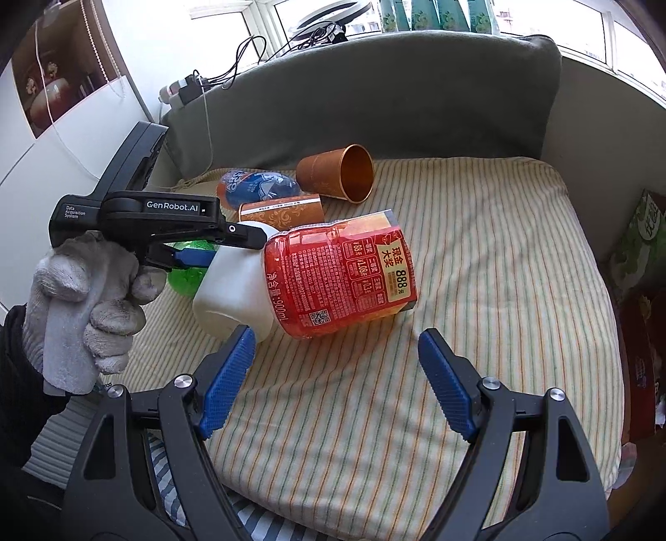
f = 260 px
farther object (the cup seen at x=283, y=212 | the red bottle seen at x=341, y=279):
the cup
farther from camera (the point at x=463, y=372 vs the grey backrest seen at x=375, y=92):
the grey backrest seen at x=375, y=92
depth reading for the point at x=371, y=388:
16.8 cm
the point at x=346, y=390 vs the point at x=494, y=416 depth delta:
11.8 cm
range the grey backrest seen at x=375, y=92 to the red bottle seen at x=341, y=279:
32.4 cm
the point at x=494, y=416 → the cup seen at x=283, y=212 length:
23.3 cm
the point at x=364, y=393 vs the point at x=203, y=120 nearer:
the point at x=364, y=393
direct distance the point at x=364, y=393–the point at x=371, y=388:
0.7 cm
